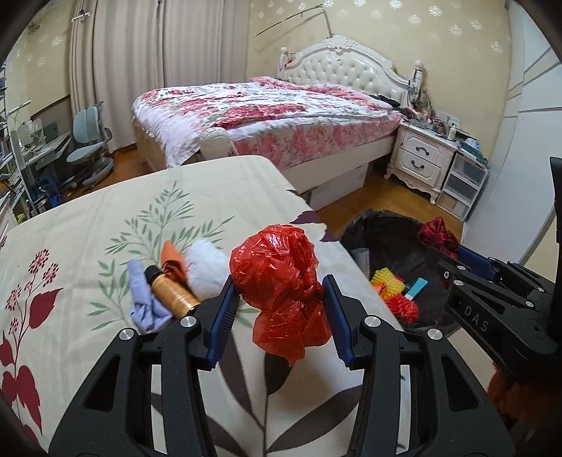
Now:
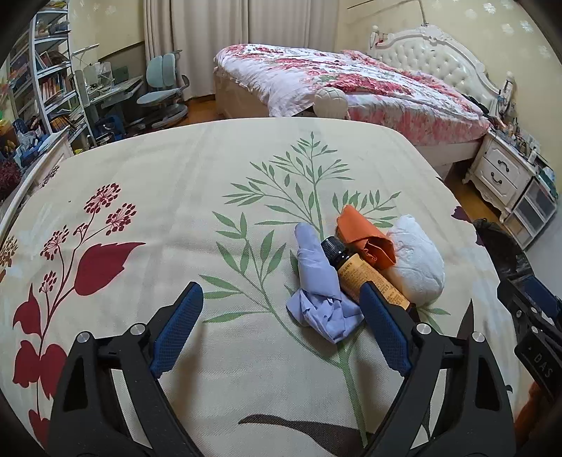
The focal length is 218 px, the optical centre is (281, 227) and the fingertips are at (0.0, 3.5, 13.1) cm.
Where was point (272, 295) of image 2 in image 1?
[124, 308]
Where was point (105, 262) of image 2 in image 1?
[44, 304]
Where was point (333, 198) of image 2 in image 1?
[173, 235]
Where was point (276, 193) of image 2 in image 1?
[135, 241]
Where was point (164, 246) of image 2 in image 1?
[73, 288]
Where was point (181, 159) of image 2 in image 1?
[85, 223]
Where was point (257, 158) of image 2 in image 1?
[130, 215]
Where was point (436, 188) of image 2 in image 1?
[281, 201]
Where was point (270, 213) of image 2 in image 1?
[129, 256]
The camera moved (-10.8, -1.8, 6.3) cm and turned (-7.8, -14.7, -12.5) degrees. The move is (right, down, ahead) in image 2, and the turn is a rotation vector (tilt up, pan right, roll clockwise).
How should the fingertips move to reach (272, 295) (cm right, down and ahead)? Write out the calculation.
In image 1: (124, 308)
Lens distortion: too large to triangulate
Depth: about 13.1 cm
Right of the camera = (x - centre x) * depth / focal length = (272 - 281) * 13.1 / 218 = -0.5 cm
Down from the camera = (y - centre y) * depth / focal length = (295 - 227) * 13.1 / 218 = 4.1 cm
Offset = (right, down, depth) - fingertips = (-0.5, 4.1, 13.1) - (0.0, 3.5, 13.1) = (-0.5, 0.6, 0.0) cm
Between the fingers? yes
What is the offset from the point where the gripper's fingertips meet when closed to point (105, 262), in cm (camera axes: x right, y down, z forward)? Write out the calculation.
In image 1: (44, 304)
Lens distortion: too large to triangulate
Depth: about 13.7 cm
Right of the camera: about -14.9 cm
Down from the camera: about 3.0 cm
Offset = (right, down, depth) - fingertips = (-14.9, 3.0, 13.7) - (0.0, 3.5, 13.1) = (-14.9, -0.5, 0.6) cm
Between the fingers? no
